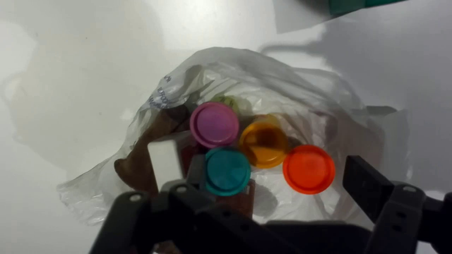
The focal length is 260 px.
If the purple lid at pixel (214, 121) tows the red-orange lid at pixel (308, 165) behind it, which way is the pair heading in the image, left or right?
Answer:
left
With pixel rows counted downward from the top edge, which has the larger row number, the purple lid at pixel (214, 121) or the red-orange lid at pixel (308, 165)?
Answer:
the red-orange lid
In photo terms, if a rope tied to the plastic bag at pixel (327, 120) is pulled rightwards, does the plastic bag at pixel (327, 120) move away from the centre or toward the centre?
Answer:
away from the centre
